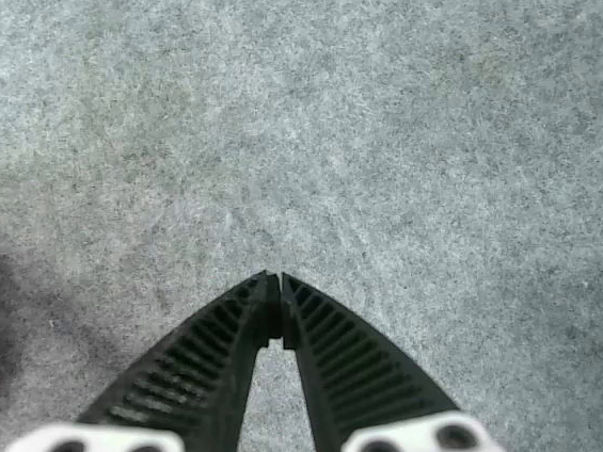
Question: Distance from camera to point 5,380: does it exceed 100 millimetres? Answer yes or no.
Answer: yes

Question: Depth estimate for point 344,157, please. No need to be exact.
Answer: 220 millimetres

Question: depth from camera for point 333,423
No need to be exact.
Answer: 84 millimetres

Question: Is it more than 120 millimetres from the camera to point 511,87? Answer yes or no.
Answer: yes

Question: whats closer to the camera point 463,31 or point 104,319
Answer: point 463,31

